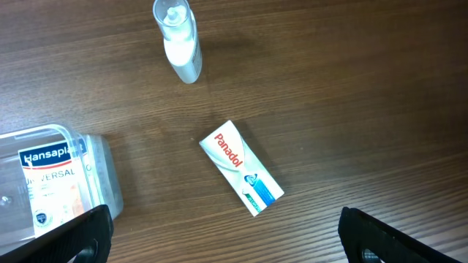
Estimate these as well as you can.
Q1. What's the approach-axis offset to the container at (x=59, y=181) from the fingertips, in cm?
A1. 14.8

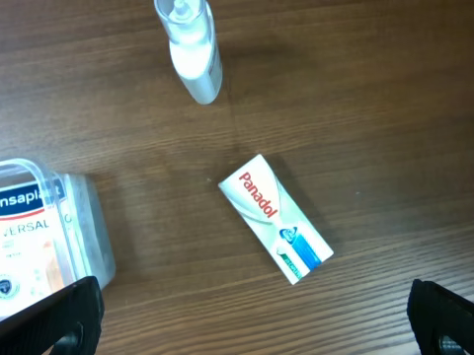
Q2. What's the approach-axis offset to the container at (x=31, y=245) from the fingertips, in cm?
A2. 14.6

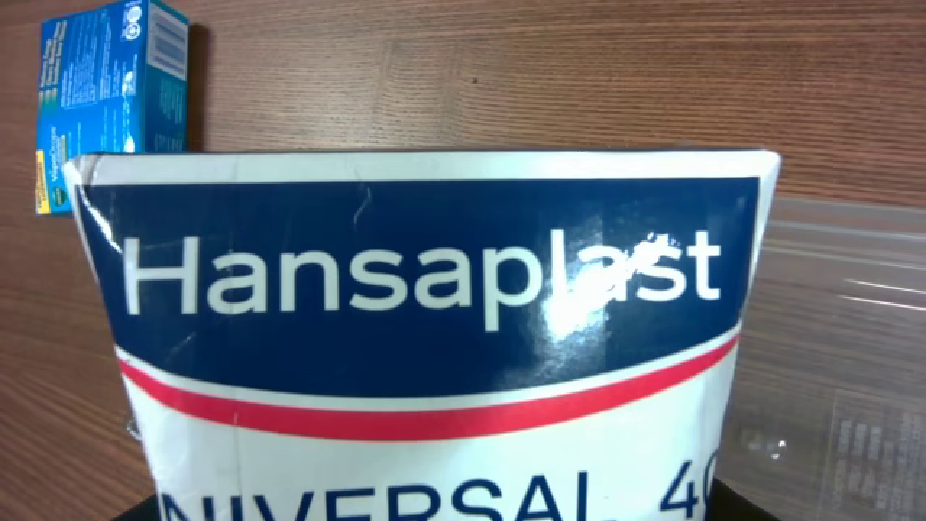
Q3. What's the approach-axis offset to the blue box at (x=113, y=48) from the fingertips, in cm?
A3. 19.5

